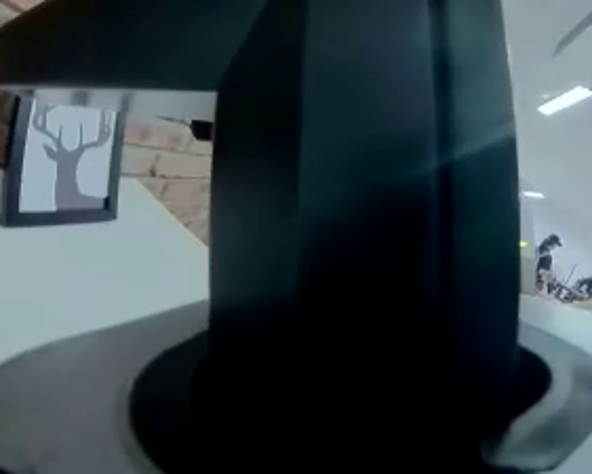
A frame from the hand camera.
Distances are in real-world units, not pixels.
Q: Compute the norm of the vector from pixel column 129, row 222 to pixel column 167, row 175. Tell me briefly.
A: Roughly 0.207 m.
Q: What's the depth of pixel column 289, row 222 in this frame? Tell me briefly.
A: That's 0.067 m.
Q: Which of these two is further from the camera: pixel column 167, row 175, pixel column 148, row 241? Tell me briefly.
A: Probably pixel column 167, row 175.
Q: Verify: pixel column 340, row 119 has smaller depth from the camera than pixel column 129, row 222.
A: yes
Q: Pixel column 405, row 171: less than 0.026 m from camera?
A: no
Q: What's the range from the camera to pixel column 325, row 211? Tell me briefly.
A: It's roughly 0.065 m from the lens.
Q: I want to know how far pixel column 289, row 222 is from pixel column 340, row 119. Tell me briefly.
A: It's about 0.024 m.
